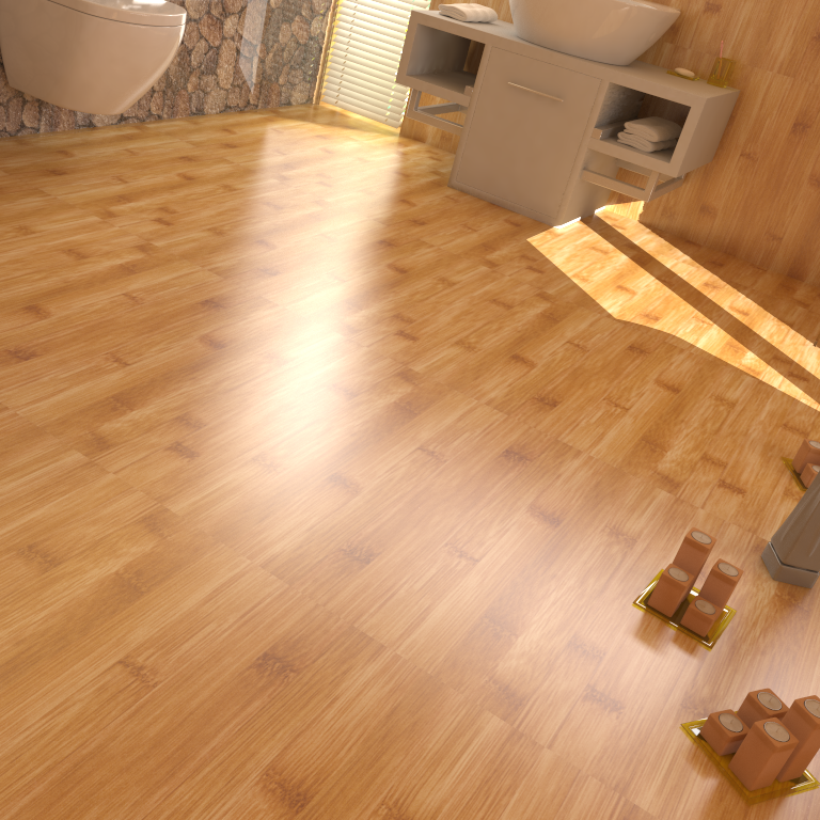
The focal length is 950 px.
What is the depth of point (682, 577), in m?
1.538
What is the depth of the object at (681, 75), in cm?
345.2
